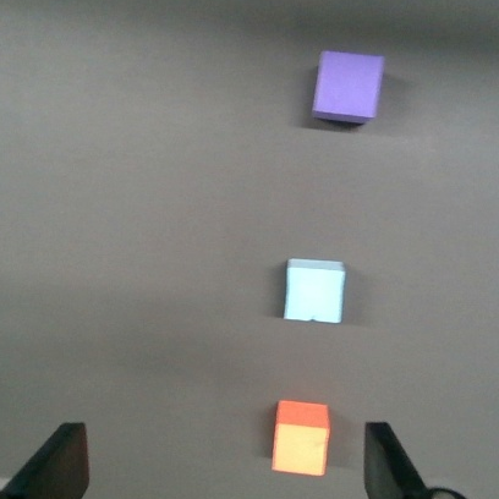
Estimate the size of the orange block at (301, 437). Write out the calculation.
Physical span ≈ 8.4 cm
Opposite edges: (297, 472), (305, 403)
Span in the image = √((305 - 297)² + (472 - 403)²) = 69 px
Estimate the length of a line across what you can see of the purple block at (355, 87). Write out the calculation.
Physical span ≈ 6.3 cm
Opposite edges: (317, 83), (378, 91)
Span in the image = √((378 - 317)² + (91 - 83)²) = 62 px
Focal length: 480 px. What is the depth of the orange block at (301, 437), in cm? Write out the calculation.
Depth = focal length × physical span / span in the image = 480 × 8.4 / 69 = 58.4 cm
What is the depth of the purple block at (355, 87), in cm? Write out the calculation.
Depth = focal length × physical span / span in the image = 480 × 6.3 / 62 = 48.8 cm
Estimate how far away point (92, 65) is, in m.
0.566
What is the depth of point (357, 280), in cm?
58.1
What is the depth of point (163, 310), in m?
0.614
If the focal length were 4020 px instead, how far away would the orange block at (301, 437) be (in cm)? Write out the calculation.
Depth = focal length × physical span / span in the image = 4020 × 8.4 / 69 = 489.4 cm
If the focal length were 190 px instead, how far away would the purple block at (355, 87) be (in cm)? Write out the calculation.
Depth = focal length × physical span / span in the image = 190 × 6.3 / 62 = 19.3 cm
